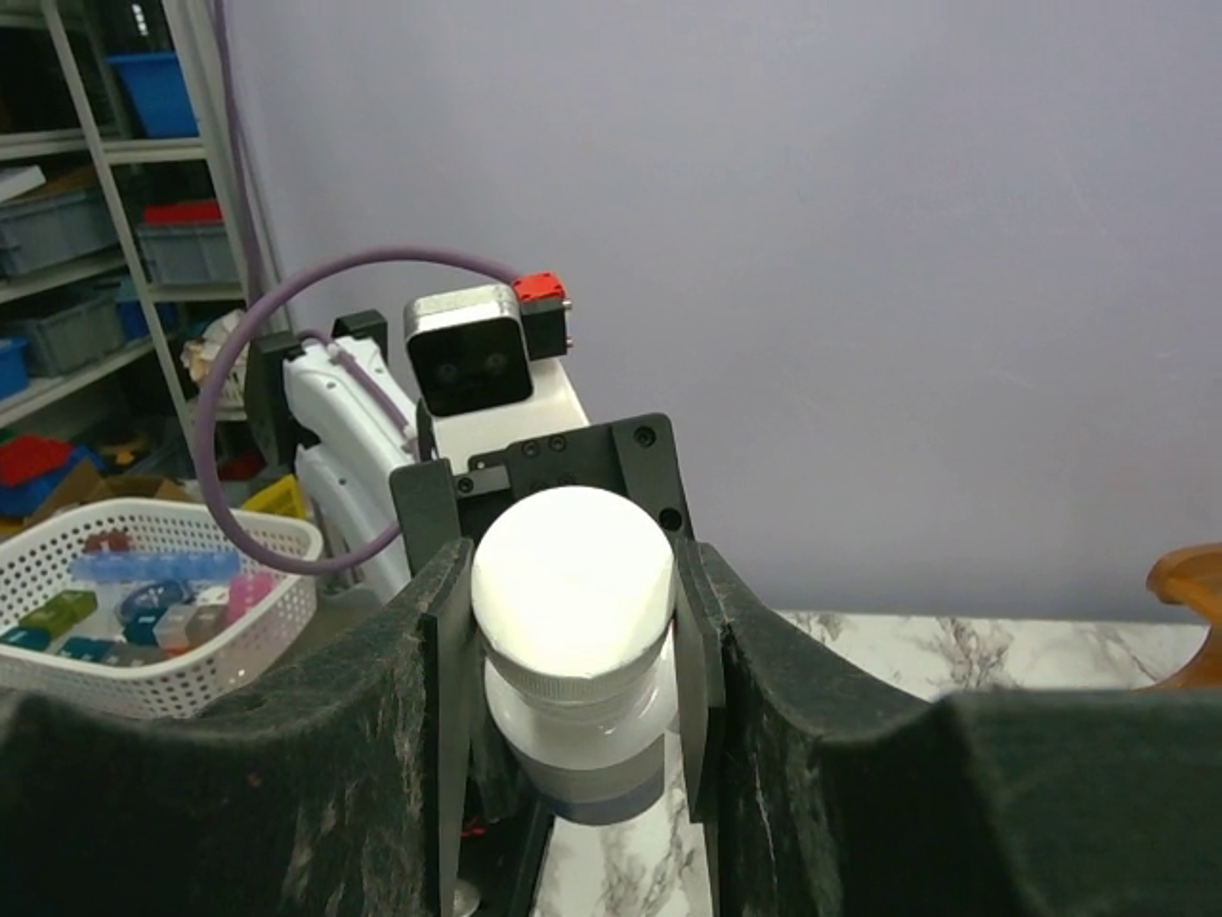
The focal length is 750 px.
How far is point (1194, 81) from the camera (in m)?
0.544
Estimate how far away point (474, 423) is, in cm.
28.4
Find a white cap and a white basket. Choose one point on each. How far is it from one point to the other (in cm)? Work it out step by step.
White cap: at (575, 564), depth ≈ 13.9 cm
White basket: at (180, 686), depth ≈ 62.2 cm
Offset in the image plane ≈ 39.4 cm
Depth offset = 62.2 − 13.9 = 48.3 cm
Distance = √(offset in the image plane² + depth offset²) = √(39.4² + 48.3²) = 62.3 cm
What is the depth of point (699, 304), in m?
0.668
